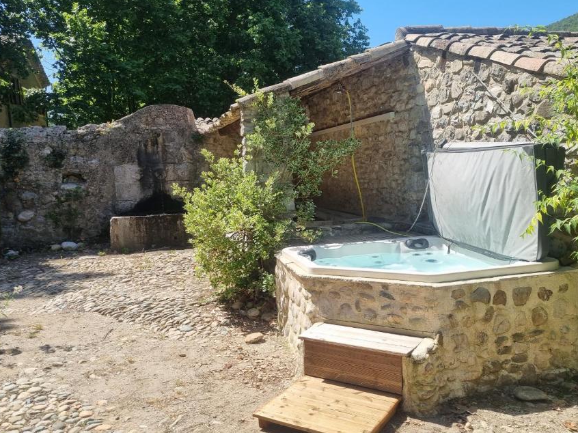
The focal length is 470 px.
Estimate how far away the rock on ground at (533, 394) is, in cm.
347.1
